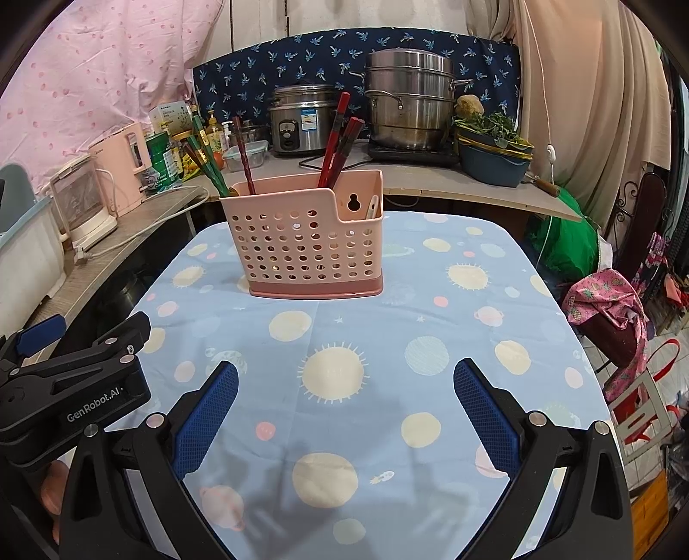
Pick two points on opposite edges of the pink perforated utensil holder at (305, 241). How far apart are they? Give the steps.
Actual span ≈ 16.0 cm
Opposite edges: (300, 174), (309, 298)
Span in pixels = √((309 − 300)² + (298 − 174)²) = 124 px
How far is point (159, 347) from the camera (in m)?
0.288
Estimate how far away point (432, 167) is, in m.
0.715
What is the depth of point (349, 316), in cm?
31.8
